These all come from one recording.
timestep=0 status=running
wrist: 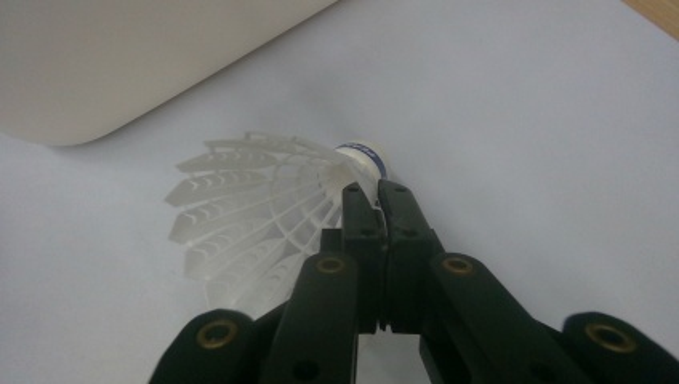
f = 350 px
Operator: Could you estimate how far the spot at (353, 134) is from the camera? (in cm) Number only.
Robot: 17.6
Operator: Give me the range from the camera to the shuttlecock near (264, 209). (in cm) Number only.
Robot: 16.1
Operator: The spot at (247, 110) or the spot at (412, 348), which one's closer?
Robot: spot at (412, 348)
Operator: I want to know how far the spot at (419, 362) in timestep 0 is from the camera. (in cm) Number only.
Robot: 14.3
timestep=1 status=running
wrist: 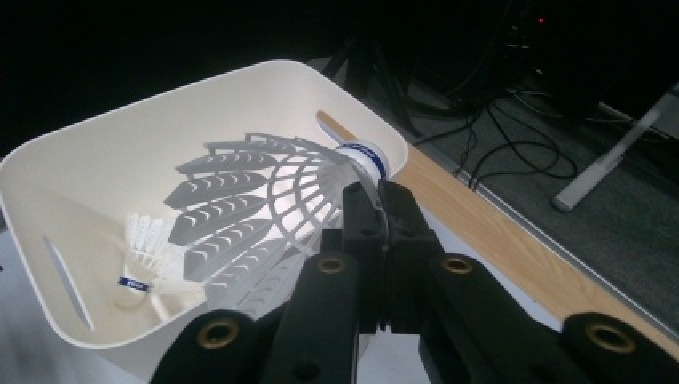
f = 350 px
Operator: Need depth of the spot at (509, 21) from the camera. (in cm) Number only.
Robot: 121.7
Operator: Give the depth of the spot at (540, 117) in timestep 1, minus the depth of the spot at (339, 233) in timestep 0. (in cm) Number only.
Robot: 161.0
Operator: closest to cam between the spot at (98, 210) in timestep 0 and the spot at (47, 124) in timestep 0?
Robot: spot at (47, 124) in timestep 0
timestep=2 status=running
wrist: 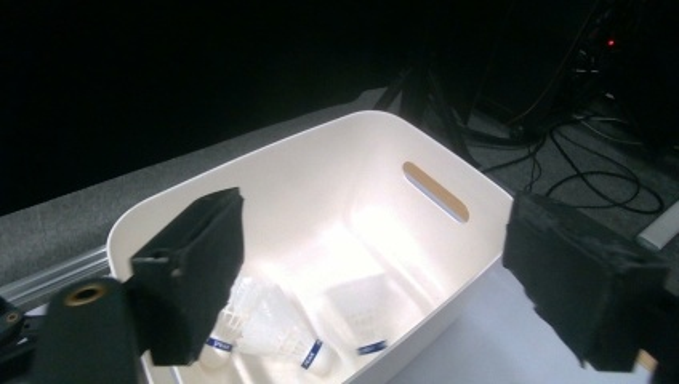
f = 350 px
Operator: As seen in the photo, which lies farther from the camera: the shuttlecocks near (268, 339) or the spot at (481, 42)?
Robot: spot at (481, 42)
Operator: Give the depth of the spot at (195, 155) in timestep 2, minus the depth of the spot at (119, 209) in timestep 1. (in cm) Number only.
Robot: 111.2
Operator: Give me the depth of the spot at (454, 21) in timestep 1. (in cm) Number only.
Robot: 132.3
